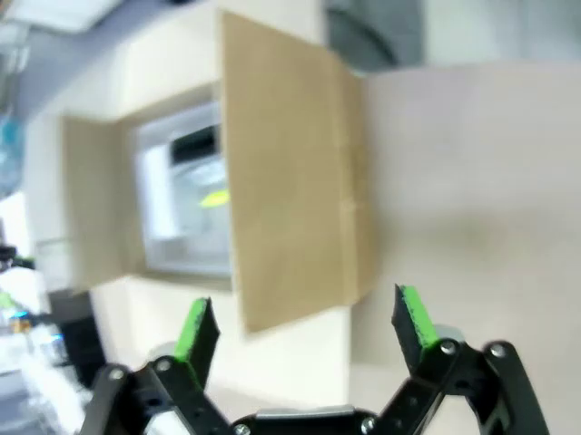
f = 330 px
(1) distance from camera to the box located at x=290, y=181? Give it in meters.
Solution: 0.249 meters.
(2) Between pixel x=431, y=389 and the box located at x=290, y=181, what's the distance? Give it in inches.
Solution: 7.5 inches.
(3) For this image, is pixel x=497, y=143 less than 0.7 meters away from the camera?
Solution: Yes.
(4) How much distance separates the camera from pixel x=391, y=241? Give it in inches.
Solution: 15.1 inches.
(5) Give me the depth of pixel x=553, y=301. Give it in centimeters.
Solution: 28.8 centimeters.
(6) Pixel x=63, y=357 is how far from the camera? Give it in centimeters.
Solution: 141.1 centimeters.
